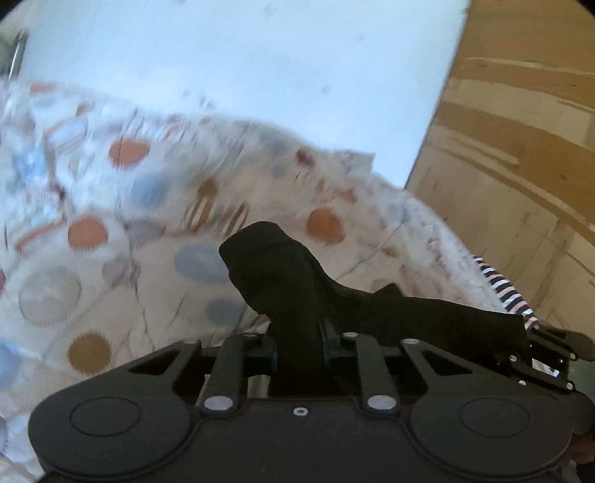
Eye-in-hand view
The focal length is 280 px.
What's the camera depth reading for the wooden panel at (521, 167) (mm)? Answer in JSON.

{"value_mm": 757}

Pick the farther one: the quilt at (156, 282) or the spot at pixel (100, 200). Answer in JSON.

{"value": "spot at pixel (100, 200)"}

Checking: how far is the spot at pixel (329, 64) from my camera right now (mm)? Answer in JSON.

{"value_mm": 1040}

At what distance from the camera does the spot at pixel (145, 368) appear (mm)? Answer in JSON.

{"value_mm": 75}

